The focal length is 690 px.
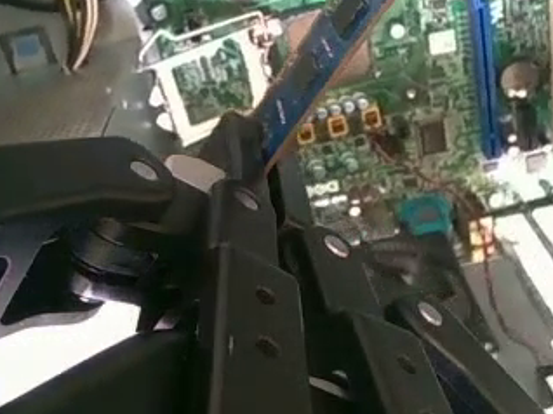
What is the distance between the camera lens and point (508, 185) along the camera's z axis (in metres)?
0.406

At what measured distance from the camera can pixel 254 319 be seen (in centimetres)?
8.6

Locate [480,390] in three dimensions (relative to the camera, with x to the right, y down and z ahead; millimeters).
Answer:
(29, 26, 102)

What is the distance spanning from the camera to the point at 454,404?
104 millimetres

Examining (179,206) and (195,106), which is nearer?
(179,206)

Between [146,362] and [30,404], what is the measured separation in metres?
0.016

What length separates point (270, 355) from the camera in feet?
0.271

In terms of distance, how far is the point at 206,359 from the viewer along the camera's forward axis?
0.257ft

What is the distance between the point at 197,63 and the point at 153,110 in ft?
0.119

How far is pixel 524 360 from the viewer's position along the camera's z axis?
0.307 meters

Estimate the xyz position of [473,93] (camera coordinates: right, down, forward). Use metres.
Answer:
(0.105, -0.061, 0.375)

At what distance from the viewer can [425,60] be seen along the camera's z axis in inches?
14.32

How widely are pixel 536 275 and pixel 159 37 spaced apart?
230mm

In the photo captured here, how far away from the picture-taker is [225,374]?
2.92 inches

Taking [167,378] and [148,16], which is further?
[148,16]

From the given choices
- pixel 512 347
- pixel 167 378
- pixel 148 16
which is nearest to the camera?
pixel 167 378

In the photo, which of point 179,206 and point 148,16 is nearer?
point 179,206

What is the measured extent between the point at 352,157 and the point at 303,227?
0.264 metres

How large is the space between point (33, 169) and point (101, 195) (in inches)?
0.42

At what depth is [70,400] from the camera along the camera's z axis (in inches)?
2.76

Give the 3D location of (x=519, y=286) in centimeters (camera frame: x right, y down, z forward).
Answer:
(12.2, 4.0, 35.7)

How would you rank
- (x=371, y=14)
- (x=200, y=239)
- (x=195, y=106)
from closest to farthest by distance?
(x=200, y=239)
(x=371, y=14)
(x=195, y=106)

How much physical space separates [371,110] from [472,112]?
5.7 centimetres
